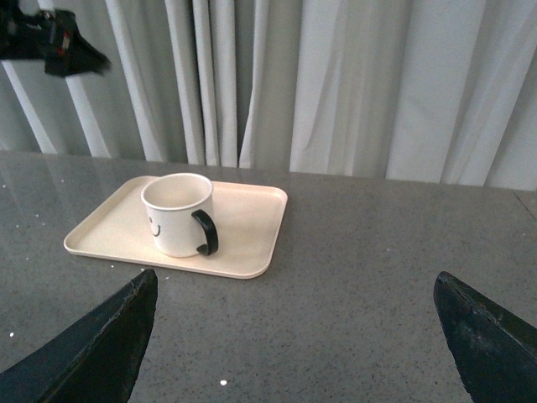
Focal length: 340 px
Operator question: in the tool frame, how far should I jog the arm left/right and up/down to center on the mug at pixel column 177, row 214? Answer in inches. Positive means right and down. -4.9, 6.0
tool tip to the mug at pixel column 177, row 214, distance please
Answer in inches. 13.5
